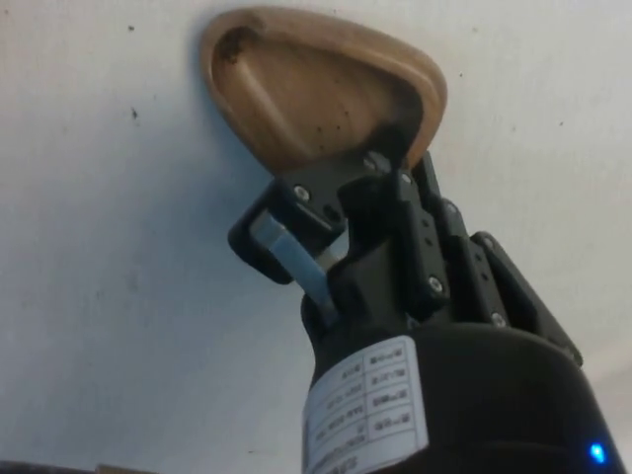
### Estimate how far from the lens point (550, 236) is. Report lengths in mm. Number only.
342

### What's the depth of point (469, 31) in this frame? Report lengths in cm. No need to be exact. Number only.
26

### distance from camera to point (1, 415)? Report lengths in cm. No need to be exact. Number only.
33

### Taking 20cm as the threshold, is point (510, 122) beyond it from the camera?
yes

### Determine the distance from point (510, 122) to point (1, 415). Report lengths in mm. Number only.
308

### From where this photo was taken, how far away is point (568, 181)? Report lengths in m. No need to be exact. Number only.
0.32

